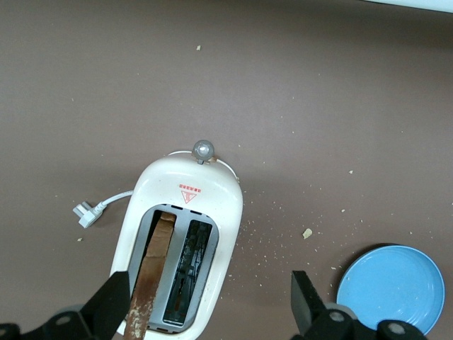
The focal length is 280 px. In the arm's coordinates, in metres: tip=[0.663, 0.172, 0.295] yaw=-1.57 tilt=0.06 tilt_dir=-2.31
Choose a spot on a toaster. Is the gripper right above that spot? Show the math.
Toaster: at (213, 192)
Where the gripper would land: (213, 213)
Gap right in the picture ≈ 0.000 m
Gap up in the picture ≈ 0.024 m
Picture right, in the arm's axes = (cos(yaw), sin(yaw)) = (cos(-1.57), sin(-1.57)) = (0.001, -1.000)
Picture up, in the arm's axes = (-sin(yaw), cos(yaw)) = (1.000, 0.001)
Move = gap right · picture right + gap up · picture up = 0.000 · (0.001, -1.000) + 0.024 · (1.000, 0.001) = (0.024, 0.000) m
New position = tip + move = (0.663, 0.172) + (0.024, 0.000) = (0.687, 0.172) m
Distance to move = √(0.024² + 0.000²) = 0.024 m
Lined up (within 0.02 m)? 0.024 ≥ 0.02, so no
